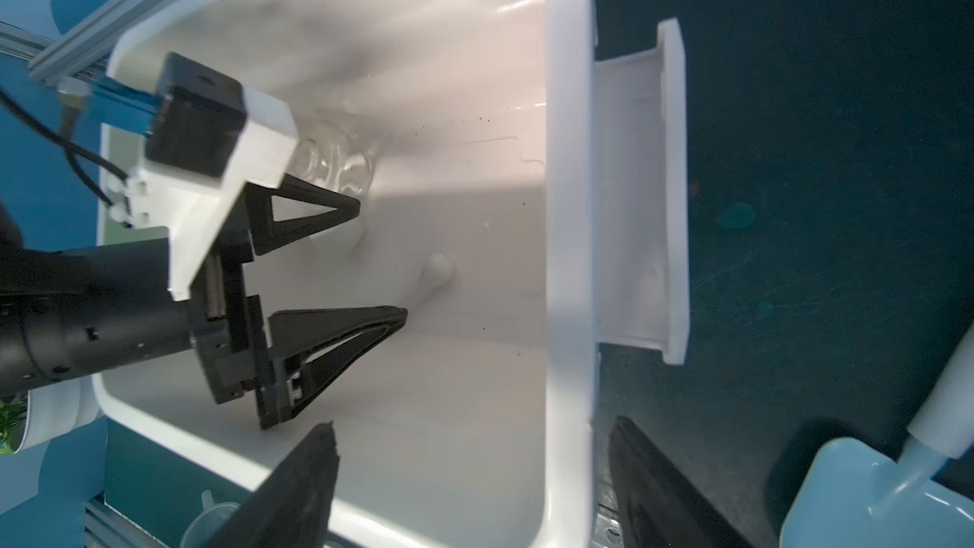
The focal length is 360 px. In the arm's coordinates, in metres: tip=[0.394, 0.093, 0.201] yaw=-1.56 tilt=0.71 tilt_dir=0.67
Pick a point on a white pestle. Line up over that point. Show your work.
White pestle: at (437, 269)
Where the gripper would land: (582, 327)
Offset right in the picture ≈ -0.123 m
Offset up in the picture ≈ 0.039 m
Picture right, in the arm's axes = (cos(yaw), sin(yaw)) = (cos(-1.56), sin(-1.56)) = (0.011, -1.000)
Picture up, in the arm's axes = (-sin(yaw), cos(yaw)) = (1.000, 0.011)
Move = offset right * picture right + offset up * picture up = -0.123 * (0.011, -1.000) + 0.039 * (1.000, 0.011) = (0.038, 0.123) m
Target = tip + move = (0.394, 0.093) + (0.038, 0.123) = (0.432, 0.216) m
Length of the move = sqrt(0.038^2 + 0.123^2) = 0.129 m
Lined up before moving (within 0.02 m)? 0.129 >= 0.02, so no
